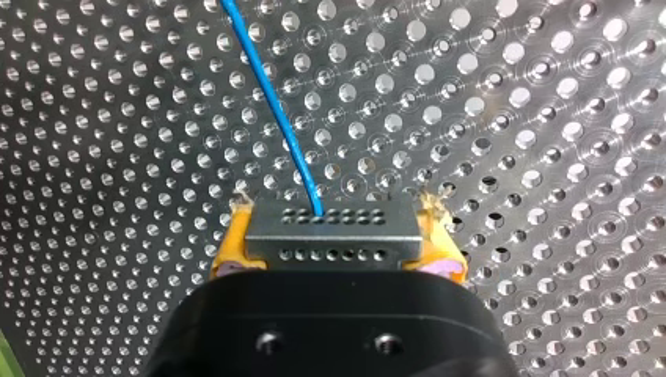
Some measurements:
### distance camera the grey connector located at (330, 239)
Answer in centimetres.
11.5 centimeters

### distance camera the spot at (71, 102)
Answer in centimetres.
30.3 centimeters

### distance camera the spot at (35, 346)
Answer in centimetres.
42.6 centimeters

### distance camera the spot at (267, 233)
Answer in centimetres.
11.8 centimeters

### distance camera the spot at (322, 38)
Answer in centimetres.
23.7 centimeters

